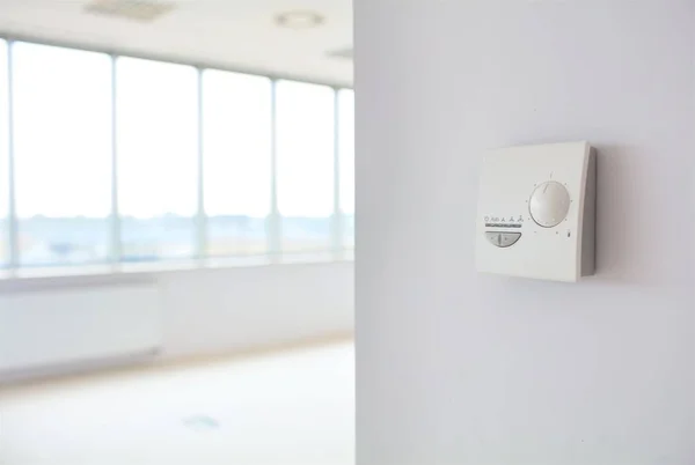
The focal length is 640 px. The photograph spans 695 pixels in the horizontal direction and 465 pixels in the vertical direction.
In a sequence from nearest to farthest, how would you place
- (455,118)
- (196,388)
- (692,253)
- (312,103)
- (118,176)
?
(692,253) → (455,118) → (196,388) → (118,176) → (312,103)

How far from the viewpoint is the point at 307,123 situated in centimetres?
660

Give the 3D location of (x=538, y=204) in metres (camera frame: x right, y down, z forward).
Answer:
(0.26, -0.04, 0.86)

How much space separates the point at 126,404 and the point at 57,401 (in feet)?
1.56

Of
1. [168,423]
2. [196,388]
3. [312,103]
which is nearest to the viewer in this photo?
[168,423]

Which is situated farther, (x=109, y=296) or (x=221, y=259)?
(x=221, y=259)

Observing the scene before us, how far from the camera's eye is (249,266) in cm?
570

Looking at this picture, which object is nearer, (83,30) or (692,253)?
(692,253)

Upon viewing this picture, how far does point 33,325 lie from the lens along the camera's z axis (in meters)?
4.56

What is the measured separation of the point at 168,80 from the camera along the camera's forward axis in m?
5.57

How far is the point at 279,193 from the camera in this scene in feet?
21.1

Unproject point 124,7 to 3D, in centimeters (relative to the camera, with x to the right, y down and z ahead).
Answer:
(-142, -144, 406)

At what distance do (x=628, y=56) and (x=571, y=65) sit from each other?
0.08 meters

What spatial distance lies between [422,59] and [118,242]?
4.71 meters

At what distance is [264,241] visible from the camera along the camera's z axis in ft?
20.9

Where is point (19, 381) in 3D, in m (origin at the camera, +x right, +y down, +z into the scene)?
(-2.35, 1.07, 4.57)

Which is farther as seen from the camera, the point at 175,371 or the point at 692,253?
the point at 175,371

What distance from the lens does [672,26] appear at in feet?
2.55

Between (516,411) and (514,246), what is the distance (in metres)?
0.27

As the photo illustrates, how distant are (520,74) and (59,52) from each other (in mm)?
4903

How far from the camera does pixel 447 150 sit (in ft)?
3.53

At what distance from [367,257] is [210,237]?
4852 millimetres

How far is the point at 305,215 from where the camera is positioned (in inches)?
263
